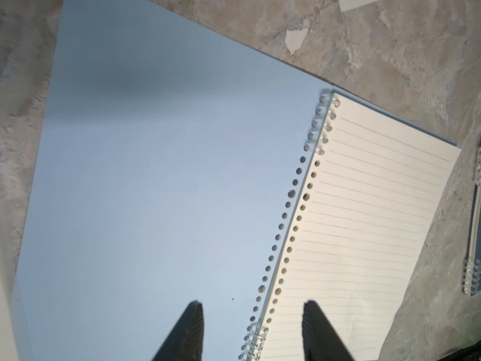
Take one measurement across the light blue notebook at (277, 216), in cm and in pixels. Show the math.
Physical span ≈ 36.5 cm
Opposite edges: (34, 174), (424, 242)
Span in the image = sqrt((424 - 34)^2 + (242 - 174)^2) = 396 px
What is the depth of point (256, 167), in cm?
19.8
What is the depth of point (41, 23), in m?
0.14
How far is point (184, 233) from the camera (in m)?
0.19
